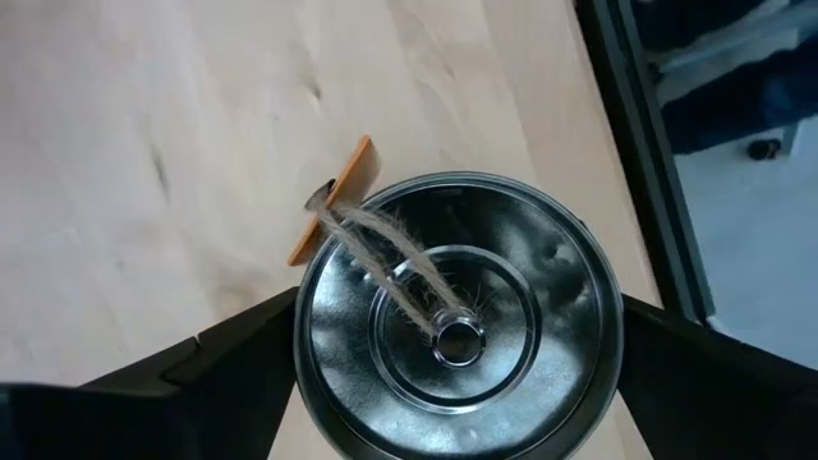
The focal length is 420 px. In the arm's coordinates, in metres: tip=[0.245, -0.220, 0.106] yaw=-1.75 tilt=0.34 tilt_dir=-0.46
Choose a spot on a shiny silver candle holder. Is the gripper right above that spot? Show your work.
Shiny silver candle holder: pixel (462, 318)
Going straight down, the gripper lands at: (450, 306)
Error right in the image ≈ -0.002 m
Error up in the image ≈ 0.002 m
Image right, in the arm's axes = (cos(yaw), sin(yaw)) = (cos(-1.75), sin(-1.75)) = (-0.178, -0.984)
Image up, in the arm's axes = (-sin(yaw), cos(yaw)) = (0.984, -0.178)
Move = error right × image right + error up × image up = -0.002 × (-0.178, -0.984) + 0.002 × (0.984, -0.178) = (0.002, 0.002) m
New position = tip + move = (0.245, -0.220) + (0.002, 0.002) = (0.247, -0.218) m
Length of the move = √(0.002² + 0.002²) = 0.003 m
Lined up (within 0.02 m)? 0.003 < 0.02, so yes
